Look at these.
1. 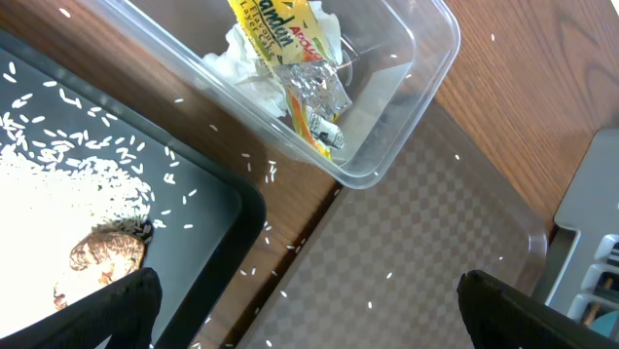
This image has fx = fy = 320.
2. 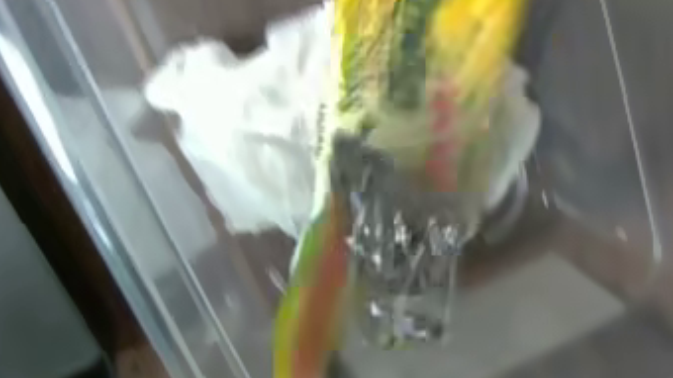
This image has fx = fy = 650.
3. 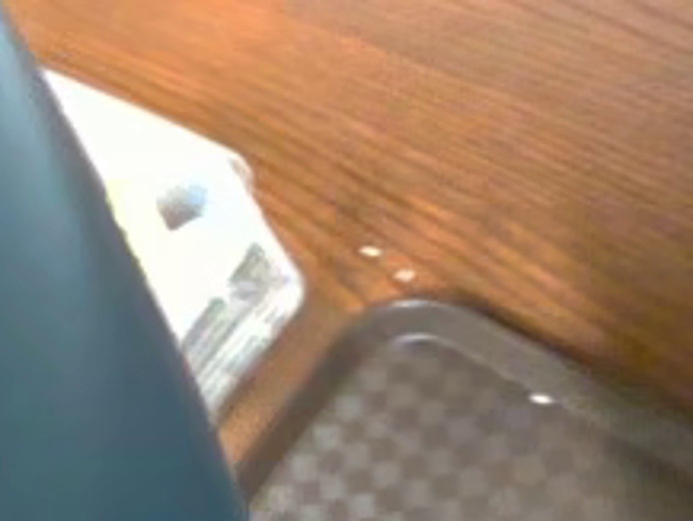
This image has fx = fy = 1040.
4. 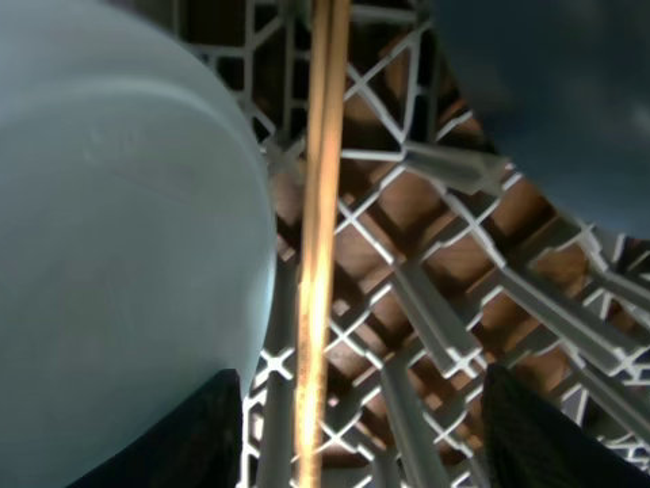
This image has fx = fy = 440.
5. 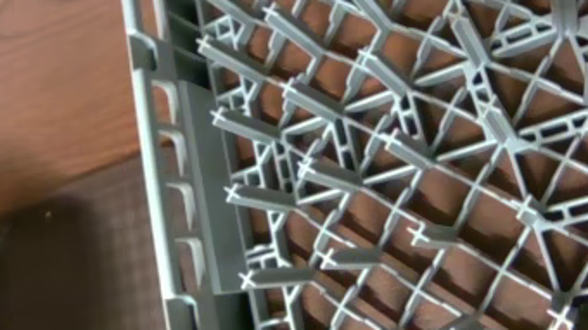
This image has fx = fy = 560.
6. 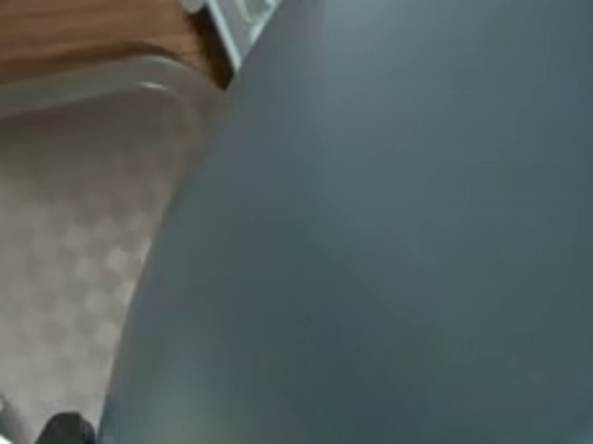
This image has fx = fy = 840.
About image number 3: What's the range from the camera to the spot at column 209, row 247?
Approximately 18.0 inches

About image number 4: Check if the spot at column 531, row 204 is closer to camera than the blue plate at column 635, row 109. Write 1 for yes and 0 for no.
0

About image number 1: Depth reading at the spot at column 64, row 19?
Approximately 8.0 inches

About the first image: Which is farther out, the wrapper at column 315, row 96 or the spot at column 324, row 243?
The spot at column 324, row 243

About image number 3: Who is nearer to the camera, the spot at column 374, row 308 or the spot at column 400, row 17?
The spot at column 374, row 308

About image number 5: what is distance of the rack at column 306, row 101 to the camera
Approximately 16.0 inches

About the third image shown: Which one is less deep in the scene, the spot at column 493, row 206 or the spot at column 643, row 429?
The spot at column 643, row 429

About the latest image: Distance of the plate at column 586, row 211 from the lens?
Approximately 1.9 inches

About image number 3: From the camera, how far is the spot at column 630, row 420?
Approximately 17.0 inches

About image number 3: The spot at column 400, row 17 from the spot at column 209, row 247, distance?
Approximately 8.9 inches

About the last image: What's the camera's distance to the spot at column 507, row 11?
Approximately 2.1 inches

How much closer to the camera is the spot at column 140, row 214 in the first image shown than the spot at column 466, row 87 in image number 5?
5.6 inches

